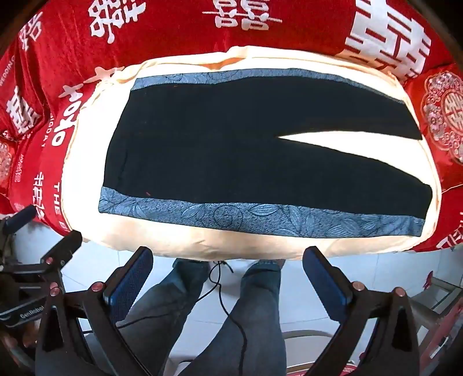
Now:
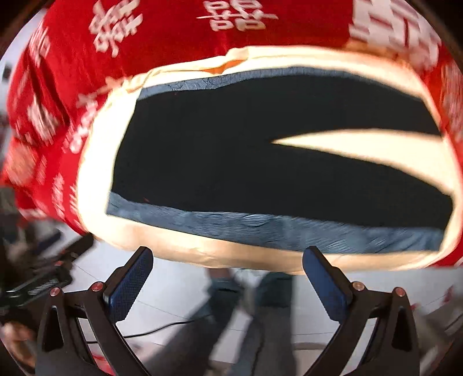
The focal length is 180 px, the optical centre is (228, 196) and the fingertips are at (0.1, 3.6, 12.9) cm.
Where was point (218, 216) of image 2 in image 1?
[229, 207]
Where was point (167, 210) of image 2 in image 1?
[174, 203]
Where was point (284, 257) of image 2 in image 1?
[289, 245]
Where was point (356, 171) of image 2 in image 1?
[349, 165]
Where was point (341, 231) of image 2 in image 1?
[338, 217]
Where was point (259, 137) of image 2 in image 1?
[260, 133]
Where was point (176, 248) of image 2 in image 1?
[180, 243]
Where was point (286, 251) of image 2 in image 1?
[290, 238]
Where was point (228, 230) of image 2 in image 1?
[237, 220]
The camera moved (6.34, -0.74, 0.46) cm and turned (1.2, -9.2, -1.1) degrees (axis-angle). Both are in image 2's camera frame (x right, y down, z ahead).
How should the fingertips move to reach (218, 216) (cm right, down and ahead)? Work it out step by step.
Same point in image 1: (229, 207)
Lens distortion: small
With the camera's turn undone = (229, 207) rotated by (-1.2, 9.2, 1.1) degrees = (258, 211)
Disparity in x = 258 - 218 = 40 px
Pixels from centre = 258 - 228 = 30 px
Depth = (focal length × move right - pixels from centre × move ahead) / disparity = (180 × 6.34 - 30 × 0.46) / 40 = (1141.2 - 13.8) / 40 = 1127.4 / 40 = 28.2 cm
Right of the camera = (x - centre x) × depth / focal length = (218 - 228) × 28.2 / 180 = -1.6 cm
Down from the camera = (y - centre y) × depth / focal length = (216 - 196) × 28.2 / 180 = 3.1 cm
From the fingertips = (right, down, depth) - fingertips = (-1.6, 3.1, 28.2) - (0.1, 3.6, 12.9) = (-1.7, -0.5, 15.3) cm
If I closed now, would that point be between the fingertips? no
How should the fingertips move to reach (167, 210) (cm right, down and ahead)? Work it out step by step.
Same point in image 1: (174, 203)
Lens distortion: small
With the camera's turn undone = (174, 203) rotated by (-1.2, 9.2, 1.1) degrees = (204, 206)
Disparity in x = 204 - 167 = 37 px
Pixels from centre = 204 - 228 = -24 px
Depth = (focal length × move right - pixels from centre × move ahead) / disparity = (180 × 6.34 - (-24) × 0.46) / 37 = (1141.2 - (-11.04)) / 37 = 1152.24 / 37 = 31.1 cm
Right of the camera ≈ -11.0 cm
Down from the camera ≈ 2.6 cm
From the fingertips = (right, down, depth) - fingertips = (-11.0, 2.6, 31.1) - (0.1, 3.6, 12.9) = (-11.1, -1.0, 18.2) cm
If I closed now, would that point be between the fingertips? no
